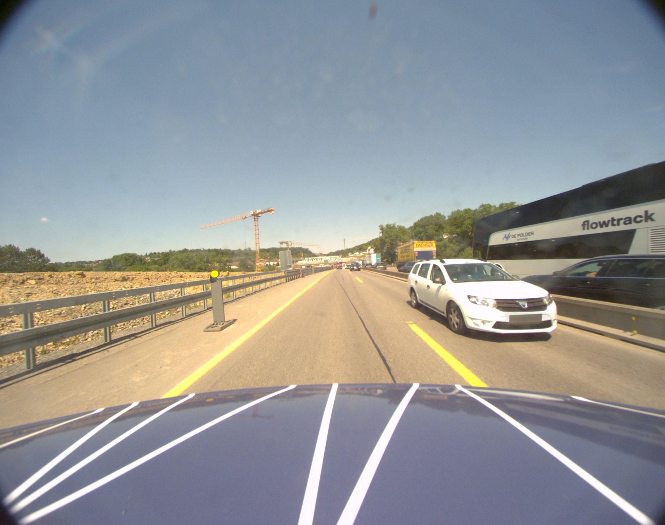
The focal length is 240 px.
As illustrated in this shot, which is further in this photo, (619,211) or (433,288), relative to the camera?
(619,211)

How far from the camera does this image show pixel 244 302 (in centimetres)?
1114

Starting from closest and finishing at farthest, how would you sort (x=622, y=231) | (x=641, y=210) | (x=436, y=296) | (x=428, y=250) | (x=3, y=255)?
(x=436, y=296)
(x=641, y=210)
(x=622, y=231)
(x=428, y=250)
(x=3, y=255)

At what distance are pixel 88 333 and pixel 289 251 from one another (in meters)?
21.1

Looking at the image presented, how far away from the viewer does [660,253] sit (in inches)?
244

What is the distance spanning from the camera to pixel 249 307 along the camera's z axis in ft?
32.2

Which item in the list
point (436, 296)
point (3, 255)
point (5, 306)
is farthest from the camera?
point (3, 255)

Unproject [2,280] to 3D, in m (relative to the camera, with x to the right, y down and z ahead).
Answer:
(-13.54, 0.74, 9.99)

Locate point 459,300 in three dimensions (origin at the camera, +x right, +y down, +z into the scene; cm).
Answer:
(303, 90, 562)

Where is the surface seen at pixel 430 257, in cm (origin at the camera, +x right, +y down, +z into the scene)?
(1129, -60, 2717)

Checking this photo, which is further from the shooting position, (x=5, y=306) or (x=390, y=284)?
(x=390, y=284)

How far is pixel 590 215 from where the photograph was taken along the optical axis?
7911 millimetres

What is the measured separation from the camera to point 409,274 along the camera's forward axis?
25.9 feet

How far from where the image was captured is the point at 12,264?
61.2m

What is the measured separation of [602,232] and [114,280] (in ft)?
72.8

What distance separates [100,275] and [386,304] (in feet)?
54.0

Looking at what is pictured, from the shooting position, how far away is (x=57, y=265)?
67.7 metres

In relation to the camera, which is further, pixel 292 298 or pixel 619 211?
pixel 292 298

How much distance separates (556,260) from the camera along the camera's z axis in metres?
9.26

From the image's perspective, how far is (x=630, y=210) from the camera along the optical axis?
6.88 meters

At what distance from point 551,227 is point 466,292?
22.9ft

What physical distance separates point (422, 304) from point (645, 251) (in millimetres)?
6408

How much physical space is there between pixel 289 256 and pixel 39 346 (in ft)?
71.3
